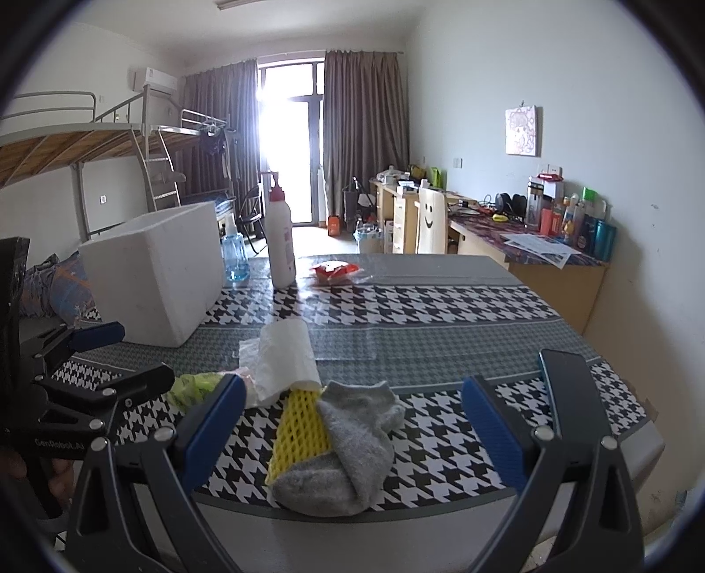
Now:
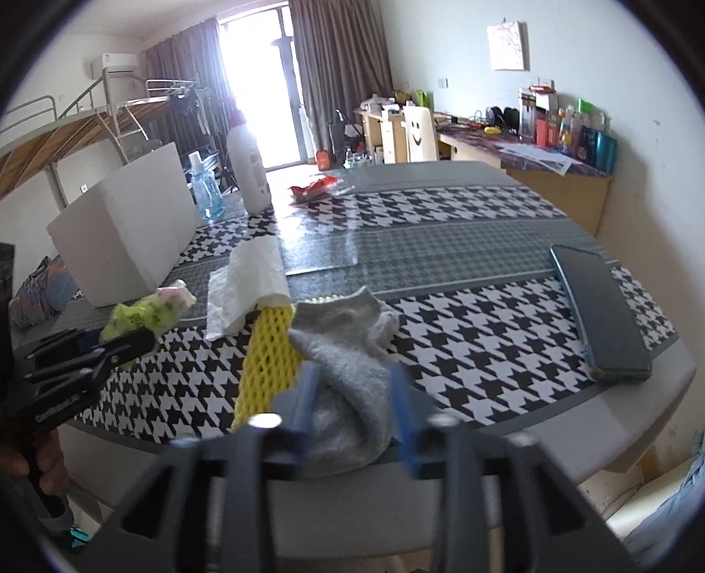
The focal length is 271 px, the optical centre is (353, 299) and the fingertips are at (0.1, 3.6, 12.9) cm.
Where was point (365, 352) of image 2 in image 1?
[371, 432]
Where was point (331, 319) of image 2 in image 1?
[351, 400]
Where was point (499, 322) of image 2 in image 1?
[489, 418]
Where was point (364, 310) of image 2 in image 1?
[379, 400]
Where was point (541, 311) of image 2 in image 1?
[524, 408]
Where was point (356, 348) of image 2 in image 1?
[364, 427]
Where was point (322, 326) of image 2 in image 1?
[343, 404]
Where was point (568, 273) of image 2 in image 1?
[551, 373]
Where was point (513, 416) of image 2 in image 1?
[494, 490]
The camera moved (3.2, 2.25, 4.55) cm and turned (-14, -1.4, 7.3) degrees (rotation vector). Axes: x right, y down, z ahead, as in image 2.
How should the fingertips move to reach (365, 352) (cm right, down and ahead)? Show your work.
In image 1: (371, 432)
Lens distortion: too large to triangulate
Depth by eye ≈ 16.3 cm
Right of the camera = (x - centre x) × depth / focal length = (365 - 353) × 16.3 / 271 = 0.7 cm
Down from the camera = (y - centre y) × depth / focal length = (352 - 299) × 16.3 / 271 = 3.2 cm
Offset = (right, down, depth) - fingertips = (0.7, 3.2, 16.3) - (0.1, 3.6, 12.9) = (0.6, -0.4, 3.4) cm
Is that point where the fingertips would close? no
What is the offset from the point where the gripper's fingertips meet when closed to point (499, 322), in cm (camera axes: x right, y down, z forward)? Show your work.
In image 1: (489, 418)
Lens distortion: too large to triangulate
Depth by eye ≈ 18.2 cm
Right of the camera ≈ 11.0 cm
Down from the camera ≈ 1.7 cm
Offset = (right, down, depth) - fingertips = (11.0, 1.7, 18.2) - (0.1, 3.6, 12.9) = (10.9, -1.9, 5.3) cm
Is that point where the fingertips would close? no
